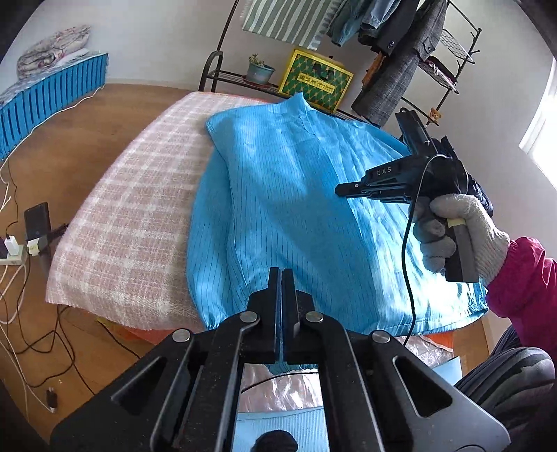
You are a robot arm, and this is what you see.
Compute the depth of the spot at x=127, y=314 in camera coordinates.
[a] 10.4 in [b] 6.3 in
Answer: [b] 6.3 in
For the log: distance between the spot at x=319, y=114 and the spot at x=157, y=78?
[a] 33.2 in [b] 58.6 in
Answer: [b] 58.6 in
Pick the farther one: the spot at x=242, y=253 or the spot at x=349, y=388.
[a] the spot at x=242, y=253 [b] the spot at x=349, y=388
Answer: [a] the spot at x=242, y=253
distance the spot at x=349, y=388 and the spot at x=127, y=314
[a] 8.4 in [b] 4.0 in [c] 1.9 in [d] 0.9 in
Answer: [a] 8.4 in
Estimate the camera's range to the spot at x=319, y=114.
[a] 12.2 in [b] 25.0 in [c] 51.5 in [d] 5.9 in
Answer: [b] 25.0 in
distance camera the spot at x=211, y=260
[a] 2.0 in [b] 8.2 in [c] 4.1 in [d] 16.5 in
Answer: [b] 8.2 in
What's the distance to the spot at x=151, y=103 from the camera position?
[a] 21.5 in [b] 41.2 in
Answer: [b] 41.2 in
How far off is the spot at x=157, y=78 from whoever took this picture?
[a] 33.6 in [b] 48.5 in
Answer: [b] 48.5 in
